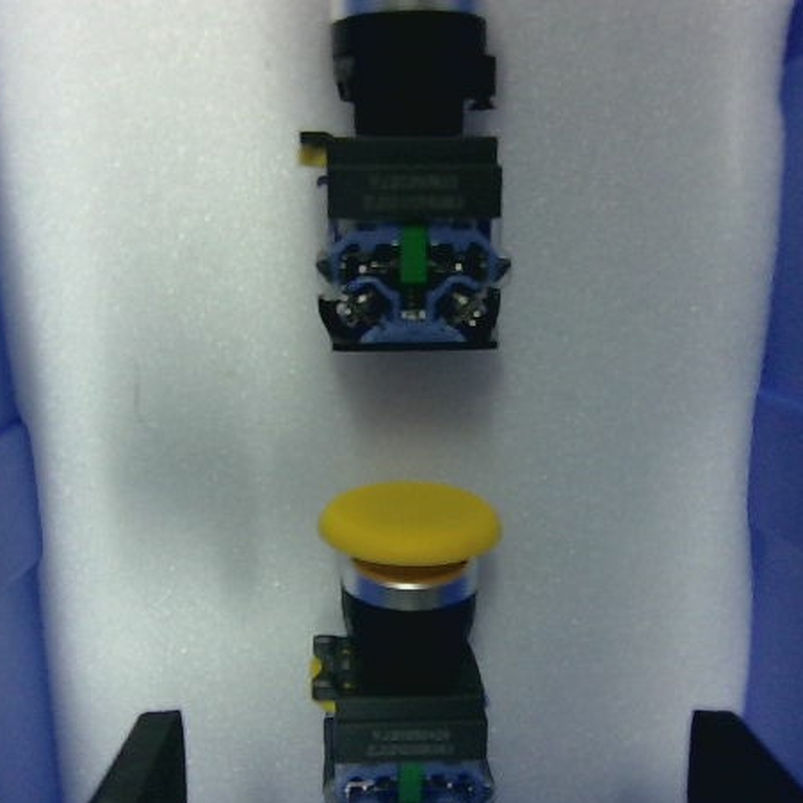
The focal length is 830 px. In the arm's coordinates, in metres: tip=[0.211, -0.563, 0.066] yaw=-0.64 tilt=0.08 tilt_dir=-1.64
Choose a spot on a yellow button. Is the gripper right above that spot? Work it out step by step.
Yellow button: pixel (401, 524)
Spot straight below the gripper: (437, 695)
Error right in the image: about -0.006 m
Error up in the image: about 0.034 m
Image right, in the arm's axes = (cos(yaw), sin(yaw)) = (cos(-0.64), sin(-0.64)) = (0.802, -0.597)
Image up, in the arm's axes = (-sin(yaw), cos(yaw)) = (0.597, 0.802)
Move = error right * image right + error up * image up = -0.006 * (0.802, -0.597) + 0.034 * (0.597, 0.802) = (0.015, 0.031) m
Target = tip + move = (0.211, -0.563) + (0.015, 0.031) = (0.226, -0.532) m
Distance to move = sqrt(0.015^2 + 0.031^2) = 0.034 m
Lined up (within 0.02 m)? 0.034 >= 0.02, so no
